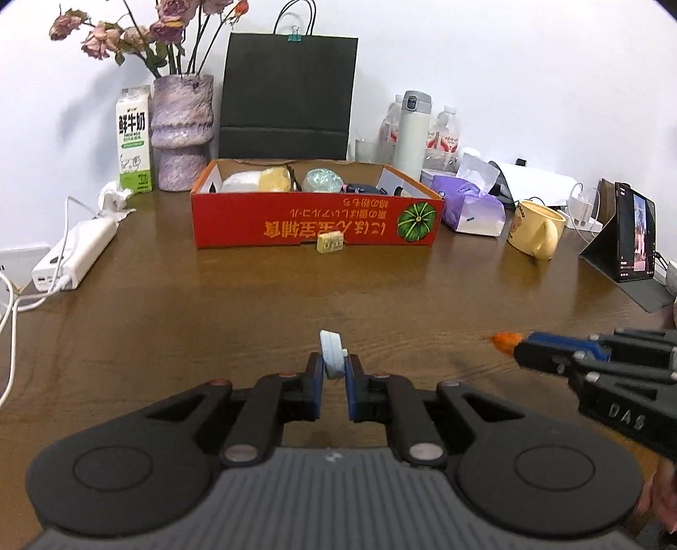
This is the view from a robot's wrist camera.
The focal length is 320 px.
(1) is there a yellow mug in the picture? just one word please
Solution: yes
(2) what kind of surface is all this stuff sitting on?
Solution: it's all sitting on a brown wooden table.
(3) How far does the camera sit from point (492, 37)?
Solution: About 57.4 cm.
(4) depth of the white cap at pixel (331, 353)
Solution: About 14.1 cm.
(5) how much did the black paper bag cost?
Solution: i can't tell what the bag cost from a photo.
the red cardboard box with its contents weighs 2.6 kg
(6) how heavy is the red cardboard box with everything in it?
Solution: it weighs 2.6 kg with its contents.
